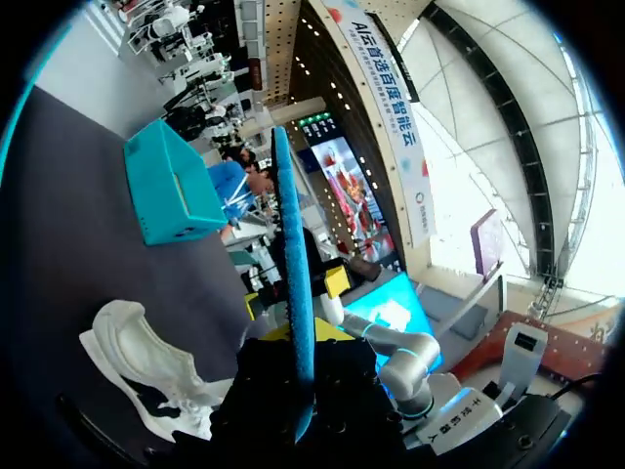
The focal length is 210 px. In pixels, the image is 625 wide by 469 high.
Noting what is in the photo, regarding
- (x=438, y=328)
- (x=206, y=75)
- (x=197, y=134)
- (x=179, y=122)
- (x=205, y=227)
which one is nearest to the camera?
(x=205, y=227)

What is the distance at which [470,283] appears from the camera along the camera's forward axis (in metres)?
3.682

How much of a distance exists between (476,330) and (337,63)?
25.005 ft

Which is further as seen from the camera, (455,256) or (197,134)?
(455,256)

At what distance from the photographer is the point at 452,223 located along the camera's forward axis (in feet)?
17.563

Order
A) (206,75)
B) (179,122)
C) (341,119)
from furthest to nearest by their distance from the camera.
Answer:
(341,119) → (206,75) → (179,122)

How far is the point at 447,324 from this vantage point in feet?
5.729

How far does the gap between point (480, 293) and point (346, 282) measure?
2591mm

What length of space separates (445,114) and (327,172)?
4481 mm

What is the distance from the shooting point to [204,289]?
596mm

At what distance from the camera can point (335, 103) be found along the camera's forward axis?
6.316 metres

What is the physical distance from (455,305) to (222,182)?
3.491 m

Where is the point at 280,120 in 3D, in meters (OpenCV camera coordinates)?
(-1.123, -4.463, 6.806)

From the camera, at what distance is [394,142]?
548.0cm

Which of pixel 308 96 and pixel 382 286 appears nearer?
pixel 382 286

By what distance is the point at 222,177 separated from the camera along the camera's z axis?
1285 mm

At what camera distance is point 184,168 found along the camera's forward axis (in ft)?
2.283

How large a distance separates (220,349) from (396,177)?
20.990 feet

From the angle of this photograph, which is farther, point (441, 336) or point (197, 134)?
point (441, 336)

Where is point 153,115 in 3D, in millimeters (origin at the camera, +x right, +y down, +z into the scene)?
(-774, -611, 658)

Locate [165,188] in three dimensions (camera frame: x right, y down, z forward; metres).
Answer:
(-0.331, -0.117, 0.376)

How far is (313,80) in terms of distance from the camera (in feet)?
21.197

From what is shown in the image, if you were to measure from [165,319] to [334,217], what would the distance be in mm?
6864
